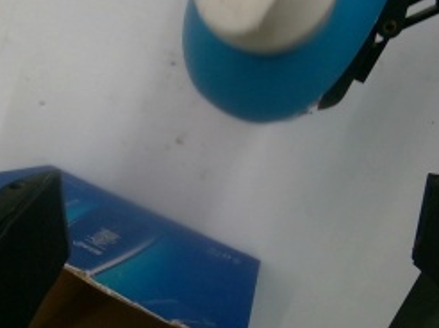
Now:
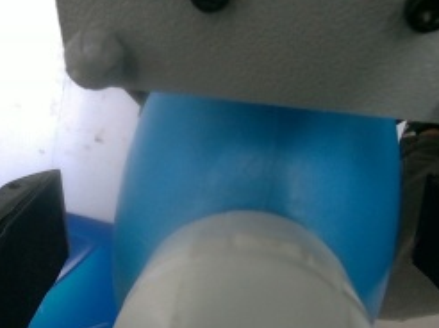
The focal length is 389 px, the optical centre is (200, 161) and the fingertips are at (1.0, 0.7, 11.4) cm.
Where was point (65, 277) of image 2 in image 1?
[133, 257]
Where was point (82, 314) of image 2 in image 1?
[155, 286]
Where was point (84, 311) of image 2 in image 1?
[157, 284]
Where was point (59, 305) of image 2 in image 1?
[137, 274]
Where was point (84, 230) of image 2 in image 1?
[154, 224]
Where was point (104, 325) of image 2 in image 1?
[171, 301]
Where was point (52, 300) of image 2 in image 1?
[130, 269]
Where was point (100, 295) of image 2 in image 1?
[168, 274]
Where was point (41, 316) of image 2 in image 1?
[121, 280]
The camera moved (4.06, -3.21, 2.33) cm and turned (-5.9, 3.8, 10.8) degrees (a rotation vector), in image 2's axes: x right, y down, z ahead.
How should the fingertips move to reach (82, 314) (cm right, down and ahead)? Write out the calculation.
Match in image 1: (155, 286)
Lens distortion: small
Corrected for the turn = (155, 286) rotated by (5.9, -3.8, -10.8) degrees = (151, 252)
Parallax in x = 151 - 82 = 69 px
Pixels from centre = 151 - 200 = -49 px
Depth = (focal length * move right - pixels from centre * move ahead) / parallax = (389 * 4.06 - (-49) * 2.33) / 69 = (1579.34 - (-114.17)) / 69 = 1693.51 / 69 = 24.5 cm
Right of the camera: about -7.5 cm
Down from the camera: about 9.8 cm
Offset = (right, down, depth) - fingertips = (-7.5, 9.8, 24.5) - (1.0, 0.7, 11.4) = (-8.5, 9.1, 13.1) cm
Between the fingers? no
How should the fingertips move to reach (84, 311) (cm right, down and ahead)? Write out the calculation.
Match in image 1: (157, 284)
Lens distortion: small
Corrected for the turn = (157, 284) rotated by (5.9, -3.8, -10.8) degrees = (152, 250)
Parallax in x = 152 - 84 = 68 px
Pixels from centre = 152 - 200 = -48 px
Depth = (focal length * move right - pixels from centre * move ahead) / parallax = (389 * 4.06 - (-48) * 2.33) / 68 = (1579.34 - (-111.84)) / 68 = 1691.18 / 68 = 24.9 cm
Right of the camera = (x - centre x) * depth / focal length = (84 - 200) * 24.9 / 389 = -7.4 cm
Down from the camera = (y - centre y) * depth / focal length = (311 - 161) * 24.9 / 389 = 9.6 cm
Offset = (right, down, depth) - fingertips = (-7.4, 9.6, 24.9) - (1.0, 0.7, 11.4) = (-8.4, 8.9, 13.5) cm
Between the fingers? no
